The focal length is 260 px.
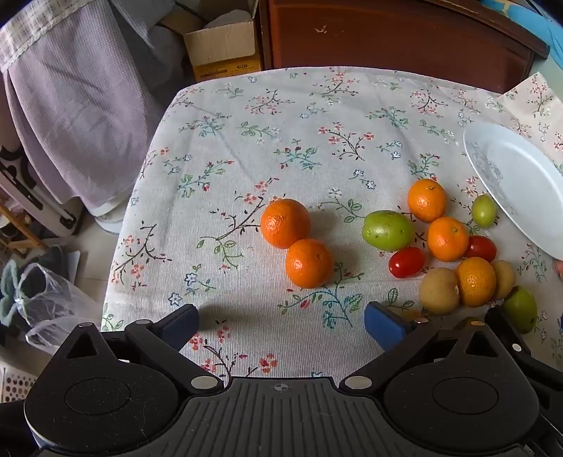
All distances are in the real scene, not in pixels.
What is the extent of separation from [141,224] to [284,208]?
0.119 m

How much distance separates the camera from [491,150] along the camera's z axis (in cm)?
22.2

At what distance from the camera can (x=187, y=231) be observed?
188 millimetres

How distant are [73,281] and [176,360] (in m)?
0.673

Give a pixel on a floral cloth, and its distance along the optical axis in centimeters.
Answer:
(282, 140), 23.6 centimeters

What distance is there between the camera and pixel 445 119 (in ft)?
0.838

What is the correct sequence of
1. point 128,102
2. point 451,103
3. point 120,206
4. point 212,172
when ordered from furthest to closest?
point 120,206 → point 128,102 → point 451,103 → point 212,172

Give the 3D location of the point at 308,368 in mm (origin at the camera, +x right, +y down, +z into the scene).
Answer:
(15, 72, 138)

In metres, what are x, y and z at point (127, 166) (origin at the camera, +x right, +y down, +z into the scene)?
(-0.302, -0.150, 0.435)

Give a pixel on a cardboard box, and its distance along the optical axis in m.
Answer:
(221, 45), 0.353 m

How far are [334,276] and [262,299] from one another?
0.048 meters

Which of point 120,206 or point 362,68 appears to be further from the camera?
point 120,206

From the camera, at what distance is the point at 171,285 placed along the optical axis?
166 millimetres

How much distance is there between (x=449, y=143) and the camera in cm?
23.2

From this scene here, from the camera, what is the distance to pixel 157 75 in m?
0.356

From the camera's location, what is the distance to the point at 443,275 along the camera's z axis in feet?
0.449

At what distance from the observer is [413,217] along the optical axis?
18.7 centimetres

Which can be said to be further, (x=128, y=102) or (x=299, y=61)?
(x=128, y=102)

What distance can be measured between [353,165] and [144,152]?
0.405 meters
